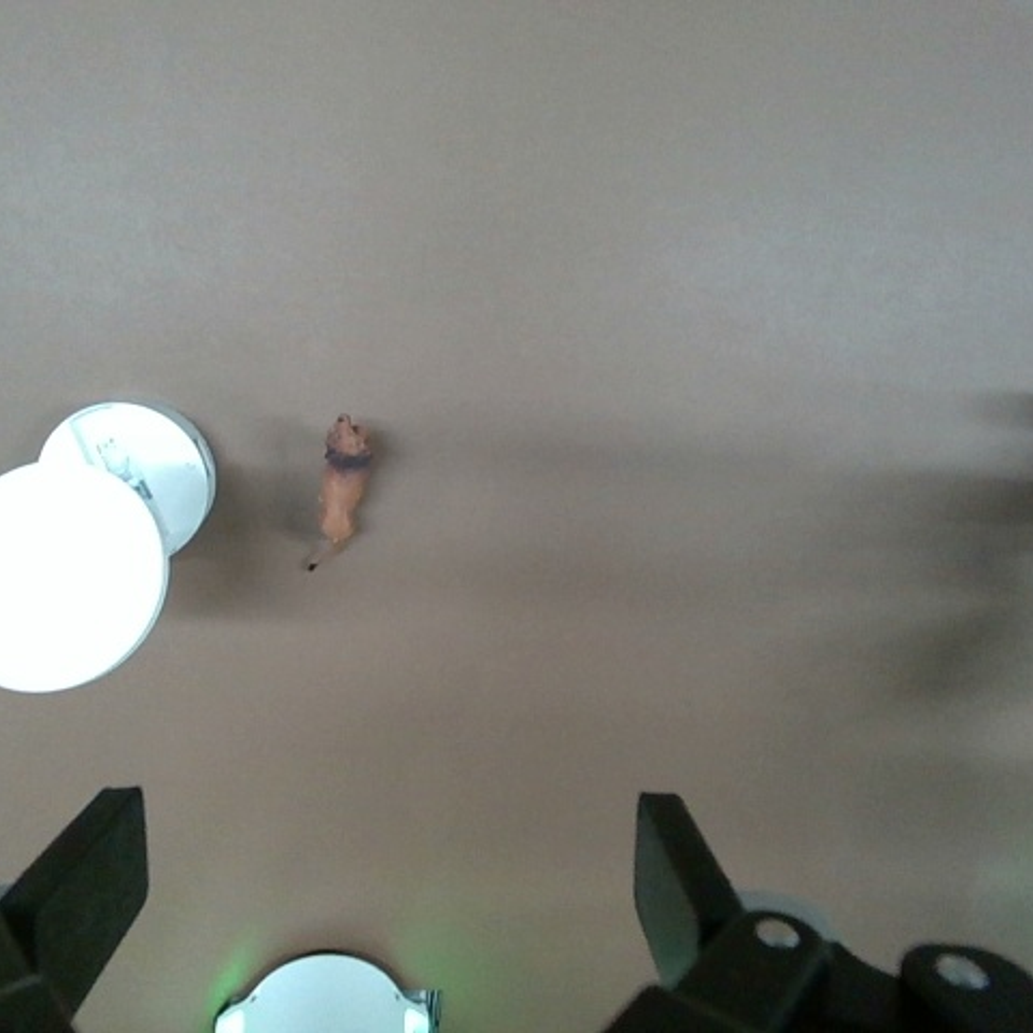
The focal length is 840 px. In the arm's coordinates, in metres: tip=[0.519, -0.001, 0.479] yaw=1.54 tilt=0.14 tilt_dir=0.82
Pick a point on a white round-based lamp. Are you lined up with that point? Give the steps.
White round-based lamp: pixel (48, 577)
Spot straight below the gripper: (364, 494)
Error right in the picture ≈ -0.160 m
Error up in the picture ≈ -0.005 m
Picture right, in the arm's axes = (cos(yaw), sin(yaw)) = (cos(1.54), sin(1.54)) = (0.031, 1.000)
Picture up, in the arm's axes = (-sin(yaw), cos(yaw)) = (-1.000, 0.031)
Move = error right · picture right + error up · picture up = -0.160 · (0.031, 1.000) + (-0.005) · (-1.000, 0.031) = (0.000, -0.160) m
Goal = tip + move = (0.519, -0.001) + (0.000, -0.160) = (0.519, -0.161) m
Length of the move = √(0.000² + (-0.160)²) = 0.160 m
Lined up (within 0.02 m)? 0.160 ≥ 0.02, so no
